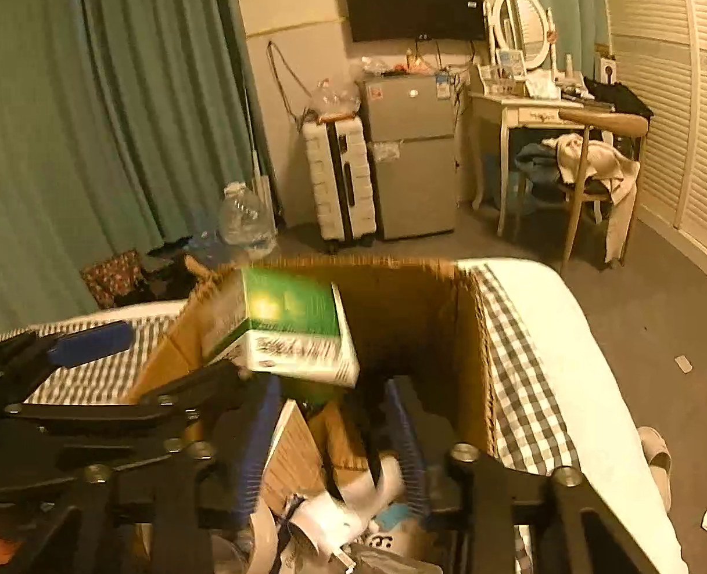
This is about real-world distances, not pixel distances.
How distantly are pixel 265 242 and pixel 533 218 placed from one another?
1.399 metres

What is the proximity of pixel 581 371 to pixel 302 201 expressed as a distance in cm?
186.7

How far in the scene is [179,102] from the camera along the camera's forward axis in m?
1.655

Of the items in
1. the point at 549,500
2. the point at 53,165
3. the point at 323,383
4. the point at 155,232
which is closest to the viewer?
the point at 549,500

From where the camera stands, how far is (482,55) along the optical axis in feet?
5.139

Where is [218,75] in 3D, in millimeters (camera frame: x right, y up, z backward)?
(-715, 1161, -1613)

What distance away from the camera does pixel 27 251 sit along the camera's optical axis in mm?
971

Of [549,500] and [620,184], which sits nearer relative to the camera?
[549,500]

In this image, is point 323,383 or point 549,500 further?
point 323,383

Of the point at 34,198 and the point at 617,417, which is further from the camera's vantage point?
the point at 34,198

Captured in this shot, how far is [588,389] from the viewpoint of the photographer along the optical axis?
0.313m

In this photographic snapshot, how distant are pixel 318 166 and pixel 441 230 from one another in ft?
2.302

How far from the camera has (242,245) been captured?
1575 millimetres

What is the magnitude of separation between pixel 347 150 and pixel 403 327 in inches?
52.96

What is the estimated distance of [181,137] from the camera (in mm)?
1778

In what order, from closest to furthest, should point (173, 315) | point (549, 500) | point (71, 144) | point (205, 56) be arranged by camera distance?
point (549, 500) → point (173, 315) → point (71, 144) → point (205, 56)

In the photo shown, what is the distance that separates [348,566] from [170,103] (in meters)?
2.168

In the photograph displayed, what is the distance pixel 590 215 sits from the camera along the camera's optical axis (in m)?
1.729

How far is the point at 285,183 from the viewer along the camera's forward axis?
77.11 inches

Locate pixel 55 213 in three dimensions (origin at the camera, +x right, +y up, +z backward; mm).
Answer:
(-1366, 349, -1211)

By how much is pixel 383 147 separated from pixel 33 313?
5.350 feet

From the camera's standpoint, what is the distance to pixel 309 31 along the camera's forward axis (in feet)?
4.907

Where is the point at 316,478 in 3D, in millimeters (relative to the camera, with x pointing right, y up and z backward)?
(-28, -153, -258)
